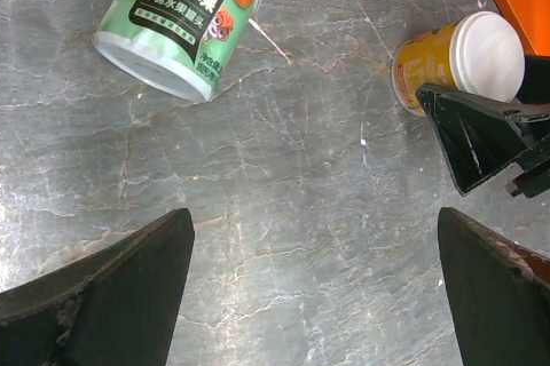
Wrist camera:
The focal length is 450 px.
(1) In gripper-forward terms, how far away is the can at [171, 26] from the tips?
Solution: 3.9 in
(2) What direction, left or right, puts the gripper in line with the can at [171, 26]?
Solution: left
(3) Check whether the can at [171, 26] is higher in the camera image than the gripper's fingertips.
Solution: yes
